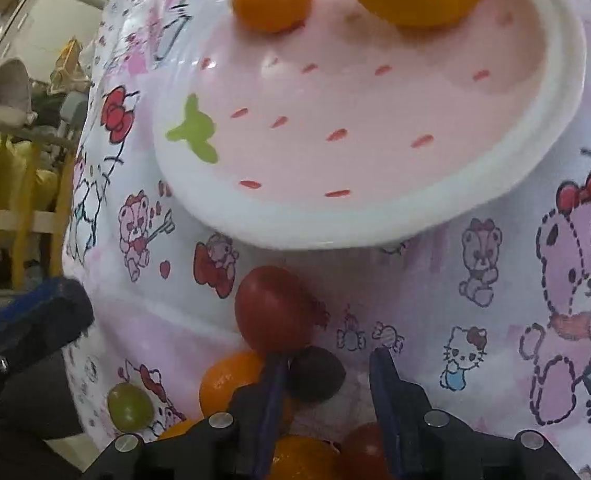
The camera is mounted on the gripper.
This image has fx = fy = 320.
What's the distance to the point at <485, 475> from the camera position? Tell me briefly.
Measured from the camera, the point at <485, 475> is 0.051m away.
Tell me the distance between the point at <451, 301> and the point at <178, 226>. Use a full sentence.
distance from the point at <451, 301> to the point at <178, 226> is roughly 0.135m
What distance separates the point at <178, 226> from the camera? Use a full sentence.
The distance from the camera to the point at <178, 226> is 0.164m.
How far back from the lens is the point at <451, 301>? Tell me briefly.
From the lens, the point at <451, 301> is about 0.096m away.
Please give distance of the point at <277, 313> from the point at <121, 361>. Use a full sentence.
Between the point at <277, 313> and the point at <121, 361>, the distance is 0.138m.
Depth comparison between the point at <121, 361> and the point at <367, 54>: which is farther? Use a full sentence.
Measured from the camera, the farther of the point at <121, 361> and the point at <367, 54> is the point at <121, 361>.
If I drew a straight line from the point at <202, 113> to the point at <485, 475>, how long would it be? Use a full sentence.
Going straight from the point at <202, 113> to the point at <485, 475> covers 0.189m.
